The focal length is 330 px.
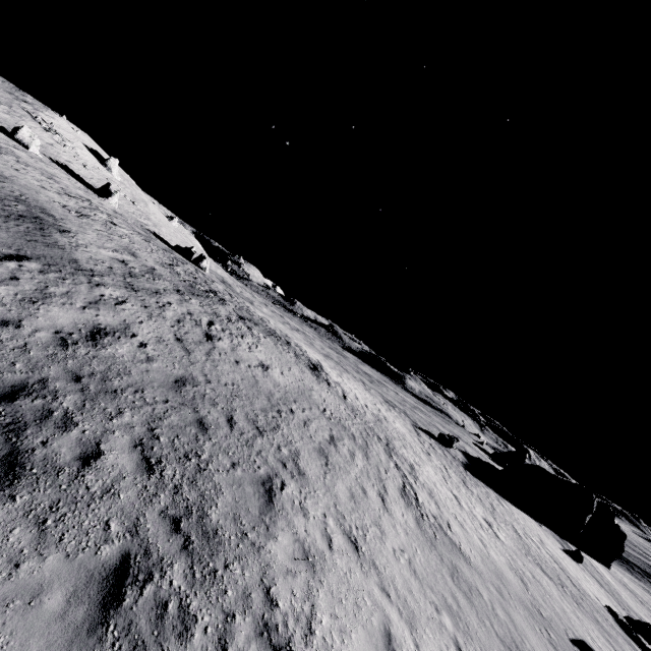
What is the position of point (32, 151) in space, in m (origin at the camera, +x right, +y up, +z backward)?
(-30.91, 18.37, -34.28)

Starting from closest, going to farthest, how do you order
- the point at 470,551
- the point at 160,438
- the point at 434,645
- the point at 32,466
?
the point at 32,466 < the point at 160,438 < the point at 434,645 < the point at 470,551

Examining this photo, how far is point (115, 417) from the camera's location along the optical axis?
717 cm

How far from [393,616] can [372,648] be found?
1.39 m

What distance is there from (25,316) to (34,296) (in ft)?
3.73

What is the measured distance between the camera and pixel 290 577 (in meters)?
6.56

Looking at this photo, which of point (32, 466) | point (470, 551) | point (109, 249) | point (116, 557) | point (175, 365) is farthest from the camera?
point (109, 249)

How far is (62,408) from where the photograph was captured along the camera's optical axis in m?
6.55

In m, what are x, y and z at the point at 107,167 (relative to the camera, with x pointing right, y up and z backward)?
(-38.50, 27.91, -57.44)

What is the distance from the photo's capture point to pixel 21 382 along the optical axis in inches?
256

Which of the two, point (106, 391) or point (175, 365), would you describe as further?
point (175, 365)

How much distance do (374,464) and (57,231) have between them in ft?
56.4

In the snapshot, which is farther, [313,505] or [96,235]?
[96,235]

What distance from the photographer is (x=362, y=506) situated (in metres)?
11.1

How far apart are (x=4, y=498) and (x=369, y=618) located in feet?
23.7

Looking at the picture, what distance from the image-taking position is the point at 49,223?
45.8ft

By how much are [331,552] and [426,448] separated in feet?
73.2

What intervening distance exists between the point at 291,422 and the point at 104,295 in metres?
8.10

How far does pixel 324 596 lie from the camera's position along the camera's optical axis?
6762 millimetres

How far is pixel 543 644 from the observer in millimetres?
12469

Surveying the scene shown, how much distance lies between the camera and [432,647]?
25.8ft

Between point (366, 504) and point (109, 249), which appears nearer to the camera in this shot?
point (366, 504)

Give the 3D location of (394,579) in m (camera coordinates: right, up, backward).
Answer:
(1.90, -7.02, -9.00)
